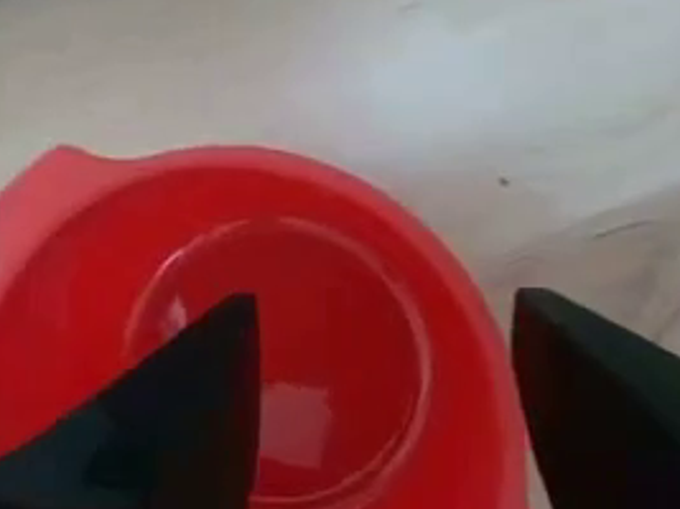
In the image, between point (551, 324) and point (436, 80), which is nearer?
point (551, 324)

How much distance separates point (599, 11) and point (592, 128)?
2.4 centimetres

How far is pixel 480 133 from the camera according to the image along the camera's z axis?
0.552 ft

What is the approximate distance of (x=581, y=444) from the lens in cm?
8.8

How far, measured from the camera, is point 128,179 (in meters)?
0.120

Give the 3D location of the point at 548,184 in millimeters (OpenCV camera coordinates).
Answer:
(42, -14, 168)

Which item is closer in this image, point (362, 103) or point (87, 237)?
point (87, 237)

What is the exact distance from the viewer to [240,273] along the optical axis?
0.165 metres

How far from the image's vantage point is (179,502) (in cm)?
6.8

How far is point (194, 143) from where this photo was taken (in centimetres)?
17.3

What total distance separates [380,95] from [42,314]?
79mm

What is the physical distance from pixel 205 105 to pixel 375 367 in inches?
2.55

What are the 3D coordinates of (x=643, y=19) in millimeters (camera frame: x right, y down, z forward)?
(61, -47, 164)

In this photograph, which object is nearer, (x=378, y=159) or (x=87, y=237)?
(x=87, y=237)

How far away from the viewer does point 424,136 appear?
0.556 feet

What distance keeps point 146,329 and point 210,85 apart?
52 millimetres

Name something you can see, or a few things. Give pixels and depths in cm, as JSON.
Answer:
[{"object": "bowl", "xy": [289, 365], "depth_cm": 16.6}]

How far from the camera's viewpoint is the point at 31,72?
175mm
